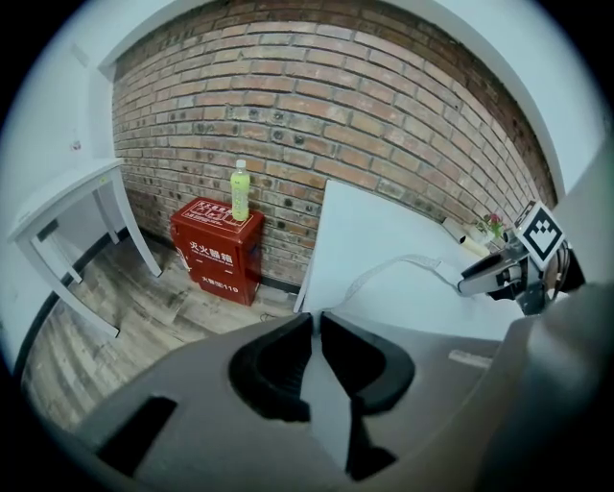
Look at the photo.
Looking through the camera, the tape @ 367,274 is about 7.0 inches away.
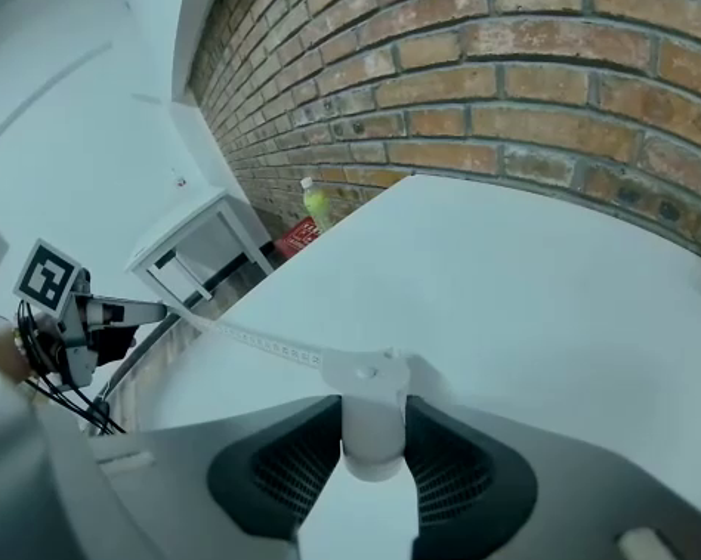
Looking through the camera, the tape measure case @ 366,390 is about 3.9 inches away.
